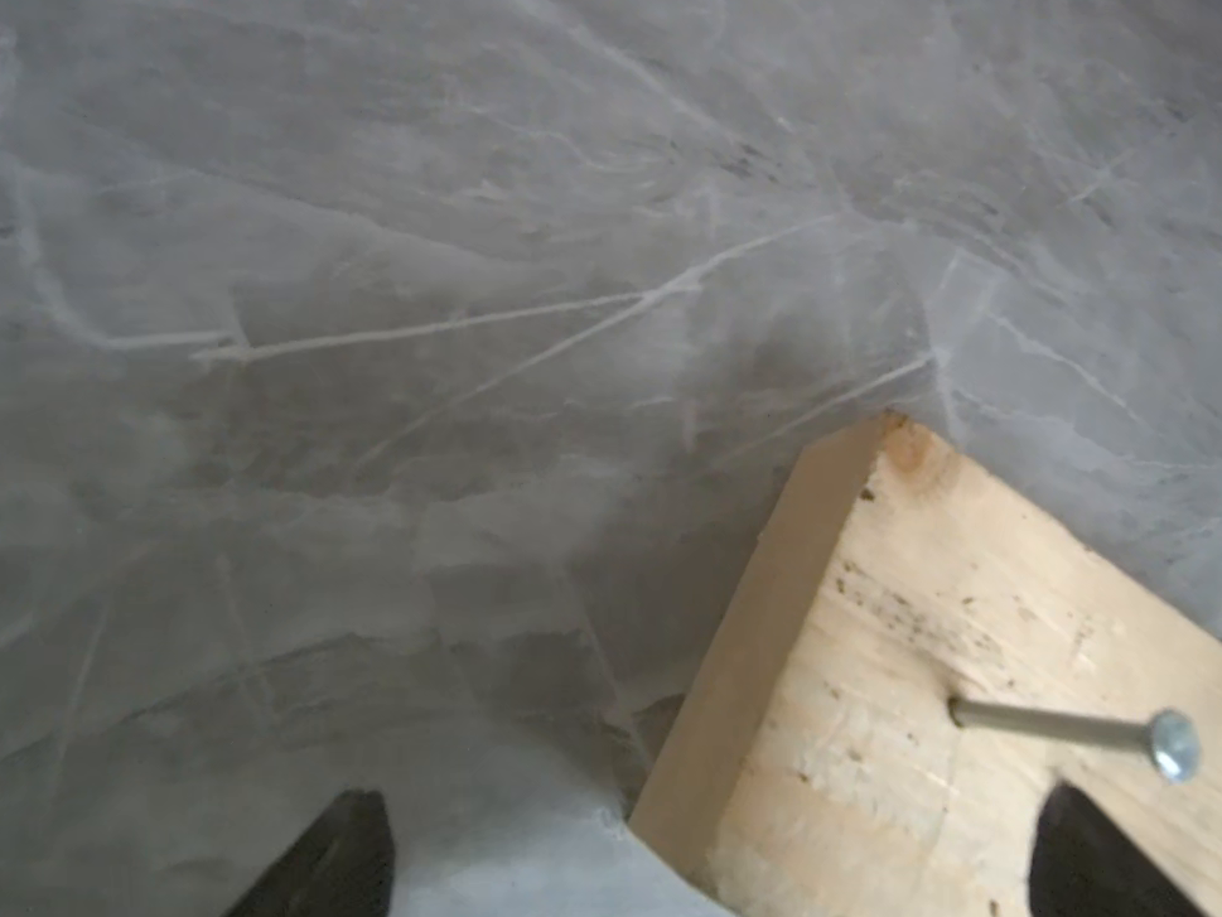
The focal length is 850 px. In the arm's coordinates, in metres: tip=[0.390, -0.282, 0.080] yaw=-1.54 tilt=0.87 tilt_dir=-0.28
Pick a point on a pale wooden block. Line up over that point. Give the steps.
Pale wooden block: pixel (826, 805)
Where the gripper would land: (585, 786)
Error right in the image ≈ 0.028 m
Error up in the image ≈ 0.000 m
Image right, in the arm's axes = (cos(yaw), sin(yaw)) = (cos(-1.54), sin(-1.54)) = (0.031, -1.000)
Image up, in the arm's axes = (-sin(yaw), cos(yaw)) = (1.000, 0.031)
Move = error right × image right + error up × image up = 0.028 × (0.031, -1.000) + 0.000 × (1.000, 0.031) = (0.001, -0.028) m
Target = tip + move = (0.390, -0.282) + (0.001, -0.028) = (0.391, -0.310) m
Length of the move = √(0.001² + (-0.028)²) = 0.028 m
Lined up before the move (within 0.02 m)? 0.028 ≥ 0.02, so no
